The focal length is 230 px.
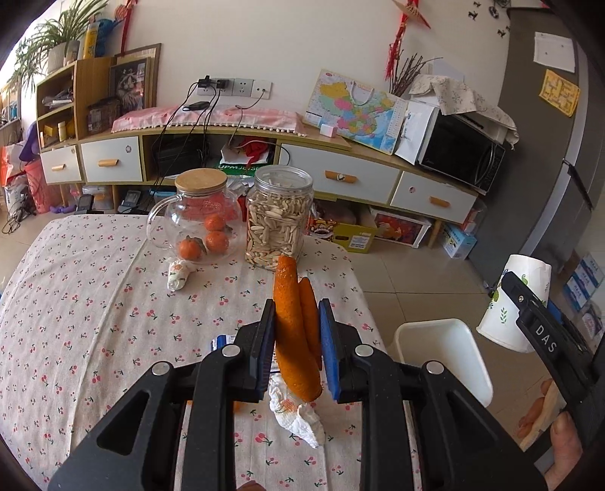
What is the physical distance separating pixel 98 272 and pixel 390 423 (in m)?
0.439

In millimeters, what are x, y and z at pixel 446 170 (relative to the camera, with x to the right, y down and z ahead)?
(607, -326, 772)

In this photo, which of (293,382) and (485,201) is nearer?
(293,382)

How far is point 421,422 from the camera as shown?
4.9cm

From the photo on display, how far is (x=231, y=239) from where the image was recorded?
1.256ft

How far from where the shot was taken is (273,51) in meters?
0.731

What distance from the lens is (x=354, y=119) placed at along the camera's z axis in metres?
0.873

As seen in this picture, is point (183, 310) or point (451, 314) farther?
point (451, 314)

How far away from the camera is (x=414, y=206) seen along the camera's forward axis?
3.068 ft

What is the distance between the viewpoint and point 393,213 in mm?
1013

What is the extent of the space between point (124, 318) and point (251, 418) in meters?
0.220

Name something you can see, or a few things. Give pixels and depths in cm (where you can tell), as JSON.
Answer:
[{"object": "cup", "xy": [501, 322]}, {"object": "cherry-print cloth", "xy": [94, 321]}, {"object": "blue-white packet", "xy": [221, 342]}, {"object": "sideboard", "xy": [245, 151], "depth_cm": 86.1}, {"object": "crumpled tissue", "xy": [299, 416], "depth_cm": 19.2}, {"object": "bin", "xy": [442, 350], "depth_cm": 45.6}]

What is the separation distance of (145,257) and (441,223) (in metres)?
1.226

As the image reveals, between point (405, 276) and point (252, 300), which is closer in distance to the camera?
point (252, 300)

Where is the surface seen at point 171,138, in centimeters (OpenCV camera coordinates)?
(-50.8, -44.9, 76.5)

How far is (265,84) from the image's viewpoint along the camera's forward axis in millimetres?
834

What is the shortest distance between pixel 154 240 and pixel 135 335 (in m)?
0.196

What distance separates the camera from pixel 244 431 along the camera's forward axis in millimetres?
189
